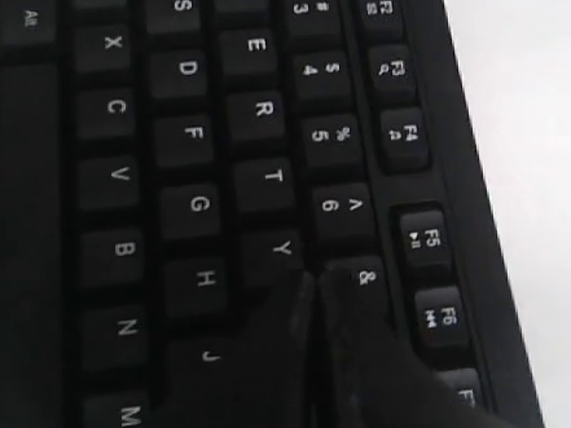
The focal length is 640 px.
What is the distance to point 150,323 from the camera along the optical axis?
0.153 meters

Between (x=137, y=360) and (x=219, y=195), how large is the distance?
43 mm

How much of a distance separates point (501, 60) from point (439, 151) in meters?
0.051

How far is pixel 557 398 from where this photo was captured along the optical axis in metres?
0.172

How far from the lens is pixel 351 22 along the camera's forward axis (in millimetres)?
176

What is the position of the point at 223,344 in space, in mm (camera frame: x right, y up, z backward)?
(-14, -30, -150)

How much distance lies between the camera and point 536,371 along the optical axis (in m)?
0.173

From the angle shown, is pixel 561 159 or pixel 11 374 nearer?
pixel 11 374

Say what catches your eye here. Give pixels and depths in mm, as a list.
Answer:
- keyboard (153, 118): 167 mm

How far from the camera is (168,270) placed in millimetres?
155

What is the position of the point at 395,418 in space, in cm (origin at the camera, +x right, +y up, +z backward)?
(1.2, -2.1, -6.9)

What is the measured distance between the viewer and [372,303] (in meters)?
0.153

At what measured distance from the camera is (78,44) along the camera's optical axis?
0.556ft

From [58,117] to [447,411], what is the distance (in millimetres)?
129

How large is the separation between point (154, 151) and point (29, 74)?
4.0 centimetres

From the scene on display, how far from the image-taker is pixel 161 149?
16.2cm

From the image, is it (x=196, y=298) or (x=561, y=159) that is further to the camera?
(x=561, y=159)
